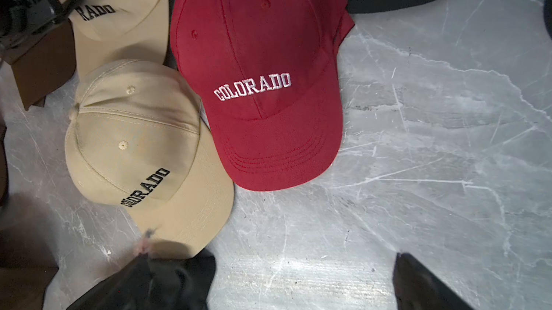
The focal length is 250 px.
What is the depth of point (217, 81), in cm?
24.5
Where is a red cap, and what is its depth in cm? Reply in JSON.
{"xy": [261, 19], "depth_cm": 21.2}
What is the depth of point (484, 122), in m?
0.247
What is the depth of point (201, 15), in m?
0.222
